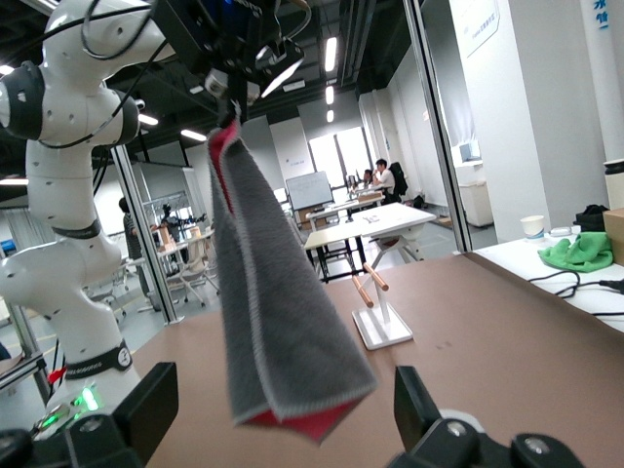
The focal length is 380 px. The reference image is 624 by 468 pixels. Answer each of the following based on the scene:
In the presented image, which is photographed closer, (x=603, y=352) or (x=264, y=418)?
(x=264, y=418)

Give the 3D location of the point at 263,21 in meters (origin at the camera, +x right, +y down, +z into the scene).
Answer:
(-0.048, -0.202, 0.353)

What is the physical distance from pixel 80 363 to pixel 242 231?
0.71m

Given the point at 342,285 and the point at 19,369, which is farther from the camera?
the point at 19,369

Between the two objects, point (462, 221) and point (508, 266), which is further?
point (462, 221)

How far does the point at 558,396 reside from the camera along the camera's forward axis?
20.88 inches

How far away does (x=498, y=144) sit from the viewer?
2.84 metres

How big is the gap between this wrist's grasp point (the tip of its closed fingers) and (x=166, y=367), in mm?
51

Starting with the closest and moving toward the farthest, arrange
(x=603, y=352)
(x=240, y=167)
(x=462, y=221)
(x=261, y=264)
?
1. (x=261, y=264)
2. (x=240, y=167)
3. (x=603, y=352)
4. (x=462, y=221)

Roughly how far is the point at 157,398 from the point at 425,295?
3.286ft

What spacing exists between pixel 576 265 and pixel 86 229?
1146mm

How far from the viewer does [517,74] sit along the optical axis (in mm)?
2348

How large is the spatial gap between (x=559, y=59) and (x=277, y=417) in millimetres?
2779

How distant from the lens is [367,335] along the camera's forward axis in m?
0.87

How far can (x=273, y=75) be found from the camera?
1.290ft

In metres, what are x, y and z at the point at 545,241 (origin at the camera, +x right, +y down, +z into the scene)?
(0.780, 0.018, 1.265)

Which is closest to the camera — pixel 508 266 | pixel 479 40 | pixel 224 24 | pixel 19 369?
pixel 224 24

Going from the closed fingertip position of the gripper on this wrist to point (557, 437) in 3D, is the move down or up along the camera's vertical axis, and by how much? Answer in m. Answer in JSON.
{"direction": "down", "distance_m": 0.189}

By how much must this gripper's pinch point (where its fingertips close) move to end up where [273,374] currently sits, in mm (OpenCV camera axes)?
(-13, 23, 59)

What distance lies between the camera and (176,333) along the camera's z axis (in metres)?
1.33

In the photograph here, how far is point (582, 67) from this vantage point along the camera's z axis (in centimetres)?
223.9

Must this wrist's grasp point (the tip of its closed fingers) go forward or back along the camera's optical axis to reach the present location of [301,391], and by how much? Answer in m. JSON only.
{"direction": "forward", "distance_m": 0.056}

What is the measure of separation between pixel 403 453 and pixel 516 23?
279.7 cm

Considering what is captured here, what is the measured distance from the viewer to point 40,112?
1.806 ft

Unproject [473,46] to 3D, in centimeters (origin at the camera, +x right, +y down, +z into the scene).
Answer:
(117.9, -140.8, 277.7)

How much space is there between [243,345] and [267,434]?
468mm

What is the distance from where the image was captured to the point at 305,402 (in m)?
0.22
